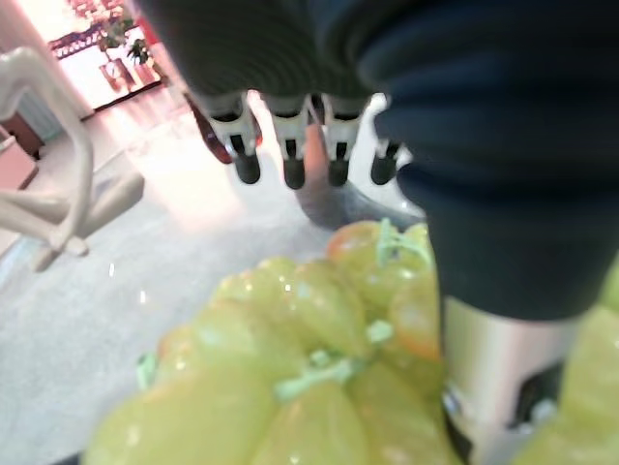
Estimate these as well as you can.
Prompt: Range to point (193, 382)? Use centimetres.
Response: I'd estimate 7 cm.

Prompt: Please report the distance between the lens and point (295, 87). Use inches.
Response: 3 in.

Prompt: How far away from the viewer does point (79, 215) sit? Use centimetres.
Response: Looks like 26 cm.

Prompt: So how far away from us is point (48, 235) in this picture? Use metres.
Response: Somewhere near 0.25 m.

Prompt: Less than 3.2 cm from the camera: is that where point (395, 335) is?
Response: No

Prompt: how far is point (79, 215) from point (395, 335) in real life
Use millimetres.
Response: They're about 289 mm apart.

